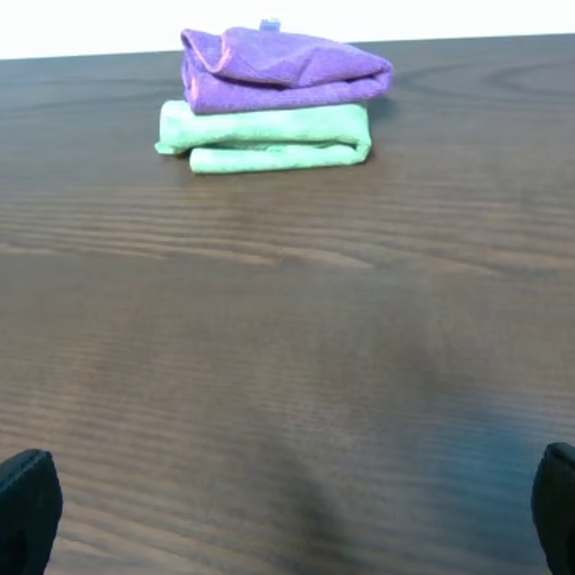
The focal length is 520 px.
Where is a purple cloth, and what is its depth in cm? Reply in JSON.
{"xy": [253, 69], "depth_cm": 36.6}
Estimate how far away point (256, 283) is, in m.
0.32
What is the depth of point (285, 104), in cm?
38.2
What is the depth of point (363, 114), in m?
0.39
